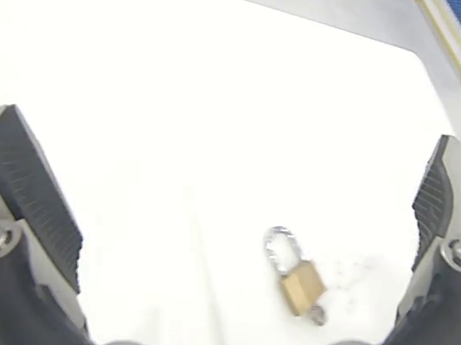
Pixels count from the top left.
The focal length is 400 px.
So how long's the brass padlock at pixel column 300, row 283? (Unit: centimetres) Just the number.
9.8
Need depth of the brass padlock at pixel column 300, row 283 from the camera. (Unit: centimetres) Just the number.
36.1
